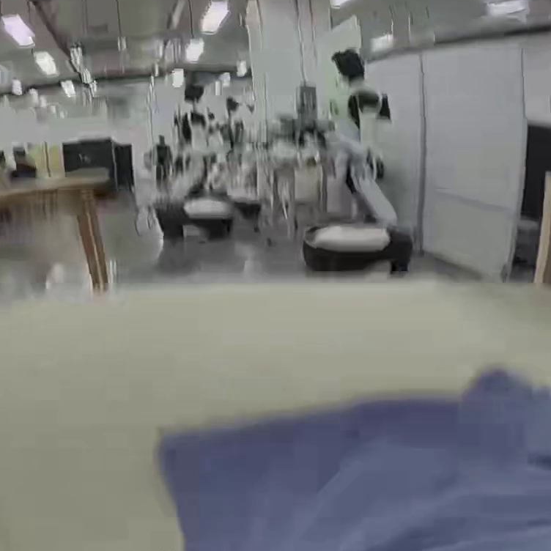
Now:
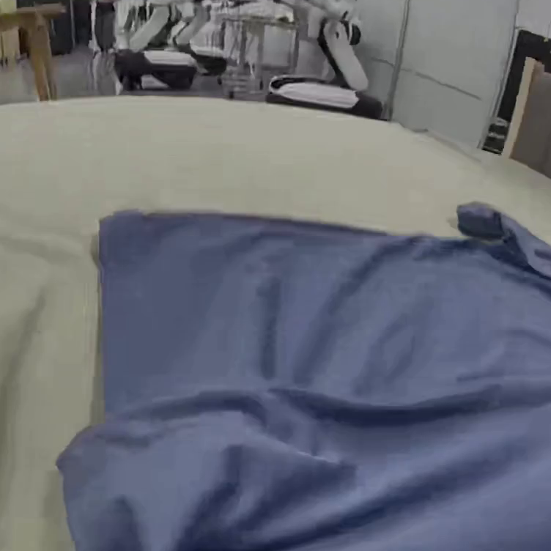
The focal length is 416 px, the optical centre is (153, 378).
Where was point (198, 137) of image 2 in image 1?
[238, 338]
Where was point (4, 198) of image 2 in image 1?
[57, 425]
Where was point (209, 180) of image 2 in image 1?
[250, 404]
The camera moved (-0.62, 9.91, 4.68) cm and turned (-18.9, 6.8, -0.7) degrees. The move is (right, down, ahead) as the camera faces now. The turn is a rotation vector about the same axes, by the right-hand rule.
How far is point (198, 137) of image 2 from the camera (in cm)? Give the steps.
Match in image 1: (238, 338)
Lens distortion: too large to triangulate
Depth ≈ 59.4 cm
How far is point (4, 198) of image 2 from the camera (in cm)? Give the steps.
Match in image 1: (57, 425)
Lens distortion: too large to triangulate
Depth ≈ 42.6 cm
